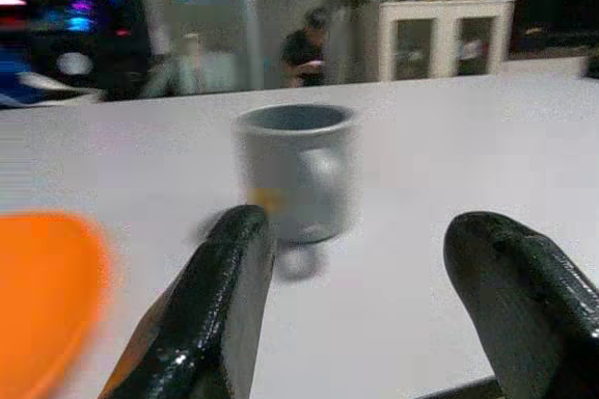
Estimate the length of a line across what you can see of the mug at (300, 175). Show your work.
Actual size ~ 7.4 cm
Edge pixels: (244, 175), (350, 175)
Size in pixels = 350 - 244 = 106 px
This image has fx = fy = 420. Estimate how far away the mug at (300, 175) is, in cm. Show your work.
Depth = focal length * actual size / size in pixels = 420 * 7.4 / 106 = 29.3 cm
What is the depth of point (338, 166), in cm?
28.6
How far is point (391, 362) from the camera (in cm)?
20.6
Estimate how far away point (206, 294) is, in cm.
6.5
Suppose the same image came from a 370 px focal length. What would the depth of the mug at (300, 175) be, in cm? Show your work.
Depth = focal length * actual size / size in pixels = 370 * 7.4 / 106 = 25.8 cm
